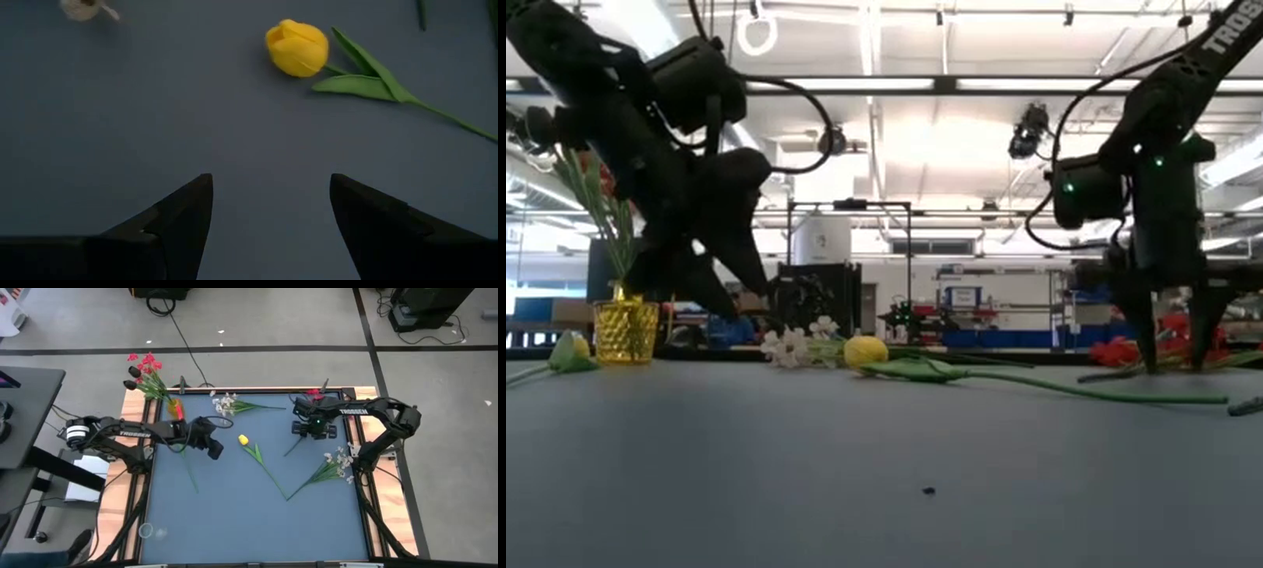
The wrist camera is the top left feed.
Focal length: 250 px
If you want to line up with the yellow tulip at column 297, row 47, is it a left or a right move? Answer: My answer: right.
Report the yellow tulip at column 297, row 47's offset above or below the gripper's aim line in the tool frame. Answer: 5.7 cm up in the wrist view.
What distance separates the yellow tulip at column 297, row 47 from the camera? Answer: Maybe 16.3 cm.
